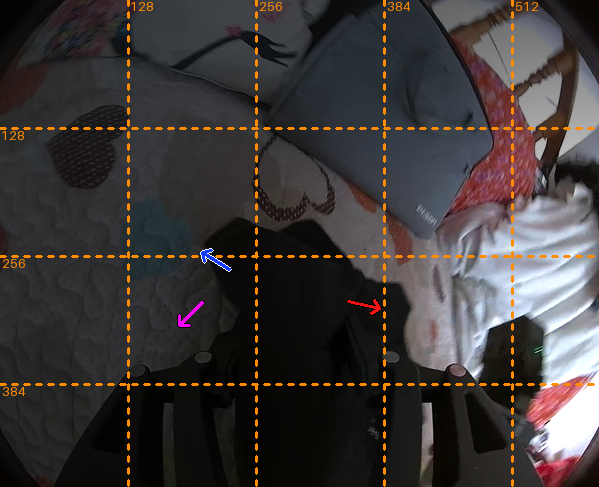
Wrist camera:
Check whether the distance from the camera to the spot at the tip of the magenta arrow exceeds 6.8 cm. Yes.
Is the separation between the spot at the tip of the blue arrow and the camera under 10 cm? No.
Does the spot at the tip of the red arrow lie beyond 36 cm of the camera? No.
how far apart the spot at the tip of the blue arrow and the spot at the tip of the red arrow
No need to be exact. 13 cm.
